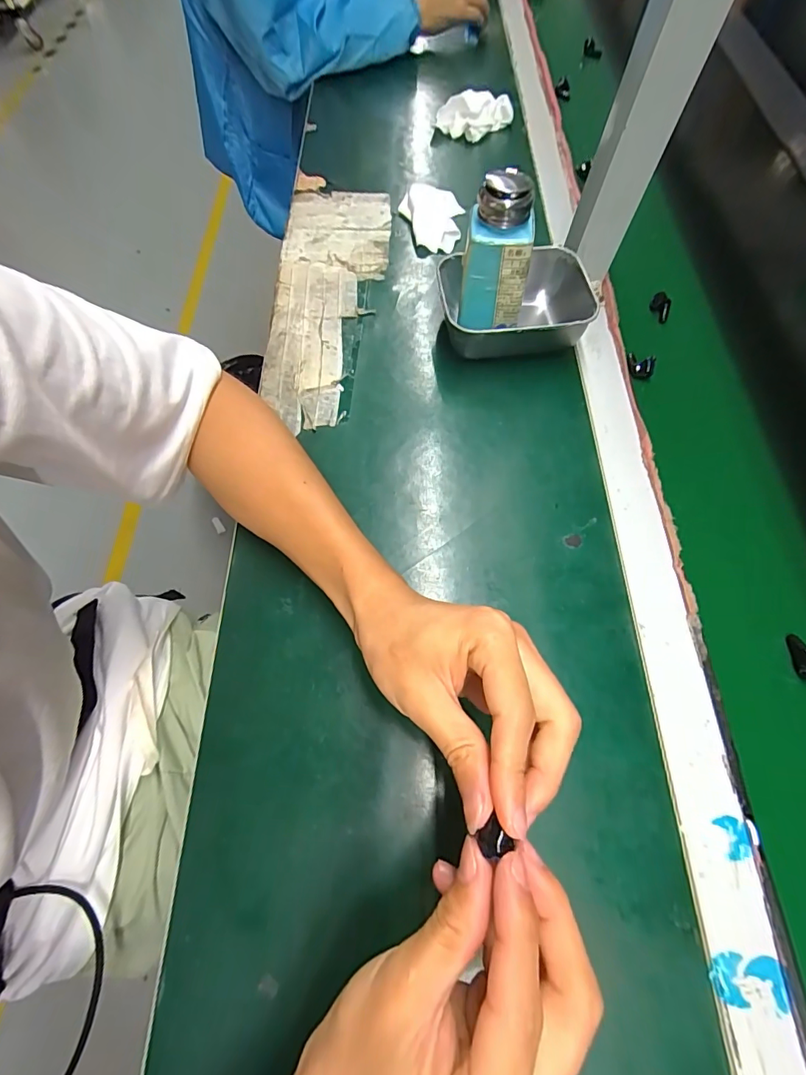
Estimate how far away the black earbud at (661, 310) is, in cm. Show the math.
Edge pixels: (662, 291), (662, 325)
Physical size ≈ 3.5 cm
Apparent size = 325 − 291 = 34 px
Focal length ≈ 450 px
Depth = focal length × physical size / apparent size = 450 × 3.5 / 34 = 46.3 cm
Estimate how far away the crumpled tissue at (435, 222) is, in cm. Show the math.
Edge pixels: (431, 185), (431, 253)
Physical size ≈ 7.7 cm
Apparent size = 253 − 185 = 68 px
Depth = focal length × physical size / apparent size = 450 × 7.7 / 68 = 51.0 cm
